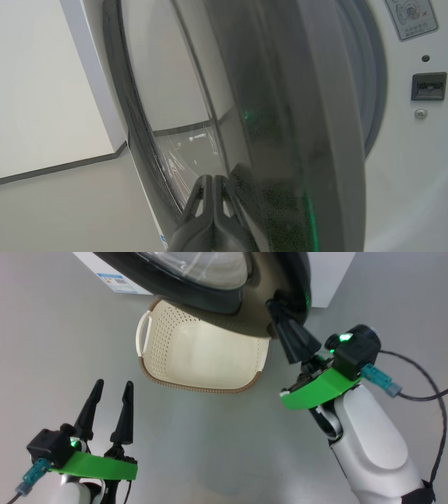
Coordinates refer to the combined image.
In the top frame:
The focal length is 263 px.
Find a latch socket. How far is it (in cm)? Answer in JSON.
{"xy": [429, 86], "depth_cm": 18.5}
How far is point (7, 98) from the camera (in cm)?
136.5
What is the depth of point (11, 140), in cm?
142.5
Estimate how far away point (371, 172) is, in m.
0.241
